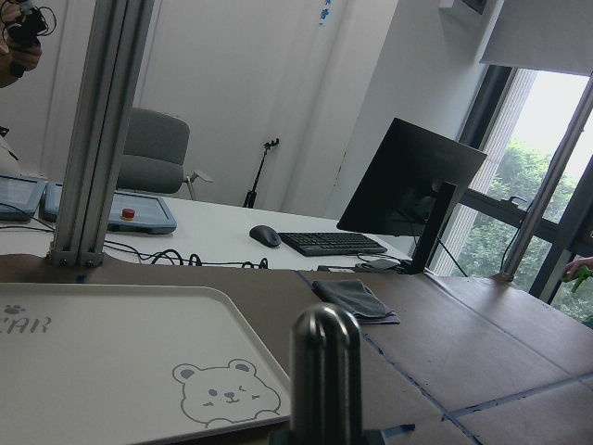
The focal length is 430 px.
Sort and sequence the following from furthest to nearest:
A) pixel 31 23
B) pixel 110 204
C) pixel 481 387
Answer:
1. pixel 31 23
2. pixel 481 387
3. pixel 110 204

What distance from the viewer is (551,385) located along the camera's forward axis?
2.410 ft

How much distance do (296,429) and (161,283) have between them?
57.2cm

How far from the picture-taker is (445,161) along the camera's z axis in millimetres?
1245

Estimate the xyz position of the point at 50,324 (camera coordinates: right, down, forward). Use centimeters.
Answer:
(-27.5, 11.0, 48.0)

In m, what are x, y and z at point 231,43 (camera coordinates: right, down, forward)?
(-0.391, -1.082, 2.563)

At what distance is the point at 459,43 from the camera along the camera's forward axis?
2.596m

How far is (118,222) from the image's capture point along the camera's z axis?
1021 mm

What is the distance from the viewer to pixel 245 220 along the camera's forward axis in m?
1.442

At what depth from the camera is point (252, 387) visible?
484 millimetres

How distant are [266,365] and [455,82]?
8.696ft

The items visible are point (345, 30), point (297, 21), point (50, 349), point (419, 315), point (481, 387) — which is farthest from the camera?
point (297, 21)

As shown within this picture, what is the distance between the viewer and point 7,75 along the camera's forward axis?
1251mm

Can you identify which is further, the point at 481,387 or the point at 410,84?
the point at 410,84

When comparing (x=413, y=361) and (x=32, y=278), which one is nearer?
(x=32, y=278)

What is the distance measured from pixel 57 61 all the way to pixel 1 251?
1761 millimetres

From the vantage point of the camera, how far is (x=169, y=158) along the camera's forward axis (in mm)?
2461

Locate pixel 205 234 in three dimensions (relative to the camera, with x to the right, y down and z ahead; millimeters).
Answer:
(-256, 25, 1202)

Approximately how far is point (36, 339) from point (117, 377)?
0.098 m

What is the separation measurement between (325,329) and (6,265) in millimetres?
586

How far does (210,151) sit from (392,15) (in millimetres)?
1323

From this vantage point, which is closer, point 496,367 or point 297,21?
point 496,367

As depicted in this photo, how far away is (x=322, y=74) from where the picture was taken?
102.90 inches
